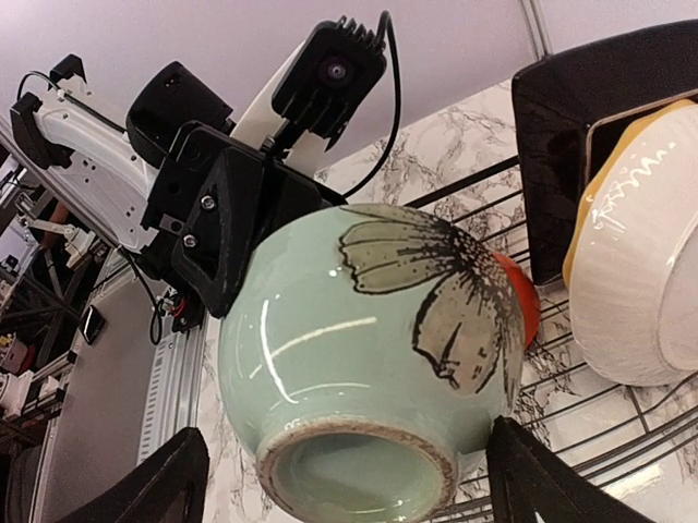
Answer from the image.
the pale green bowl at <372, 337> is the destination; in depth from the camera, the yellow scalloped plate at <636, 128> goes closer
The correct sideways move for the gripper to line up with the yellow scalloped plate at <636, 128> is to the right.
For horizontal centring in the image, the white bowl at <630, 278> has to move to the left.
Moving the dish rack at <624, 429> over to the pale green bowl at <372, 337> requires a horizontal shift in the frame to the left.
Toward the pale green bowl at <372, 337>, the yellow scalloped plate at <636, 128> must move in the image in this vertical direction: down.
